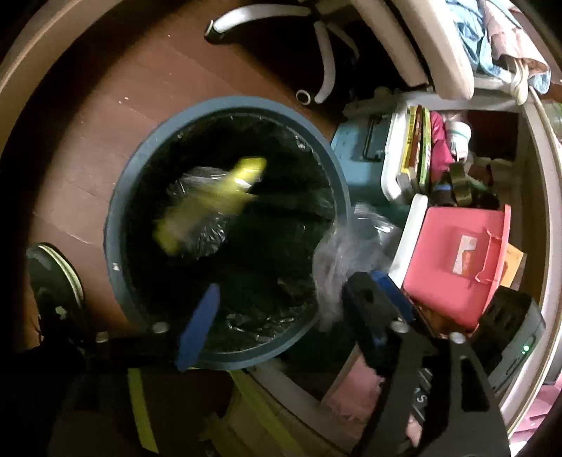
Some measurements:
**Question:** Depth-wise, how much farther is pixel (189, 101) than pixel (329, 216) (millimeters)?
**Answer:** About 93 mm.

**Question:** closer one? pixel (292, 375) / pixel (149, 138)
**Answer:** Pixel (149, 138).

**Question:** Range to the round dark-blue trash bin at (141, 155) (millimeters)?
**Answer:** About 115 mm.

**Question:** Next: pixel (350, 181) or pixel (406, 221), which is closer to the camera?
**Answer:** Pixel (406, 221).

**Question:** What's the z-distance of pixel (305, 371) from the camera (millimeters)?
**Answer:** About 482 mm.

